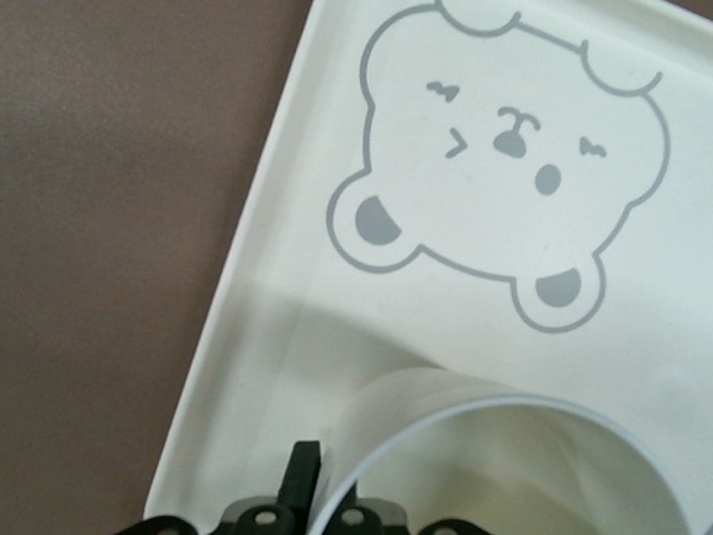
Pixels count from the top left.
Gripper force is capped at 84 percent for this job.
<question>Estimate how far from the lens the cup @ <531, 509> is. Roughly is fine. Don't use digits.</question>
<answer>seventeen centimetres</answer>
<question>Guess how far the spot at <334, 198> is from the lens. Roughly is fine. Don't use digits.</question>
<answer>seventeen centimetres</answer>
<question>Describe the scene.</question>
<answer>A white tray printed with a grey cartoon bear face, seen upside down, rests on a brown surface. A pale, round, open cup is at the bottom of the view, with black gripper parts beside it.</answer>
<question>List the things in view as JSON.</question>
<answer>["white tray with a grey bear drawing", "white cup", "black gripper fingers", "brown surface"]</answer>
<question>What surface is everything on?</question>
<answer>A plain brown surface</answer>
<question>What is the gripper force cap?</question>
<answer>84 percent</answer>
<question>Depth estimate for the spot at <460, 283>, please. Roughly is fine. Don't use digits.</question>
<answer>eighteen centimetres</answer>
